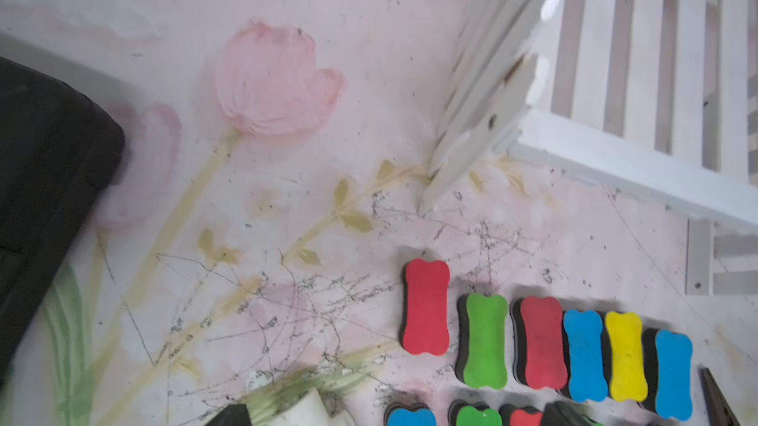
I need the width of the red eraser at (427, 277). Reply in plain English. Answer: That'd be about 3 cm.
narrower than 5 cm, the green eraser at (482, 370)? Answer yes or no. Answer: yes
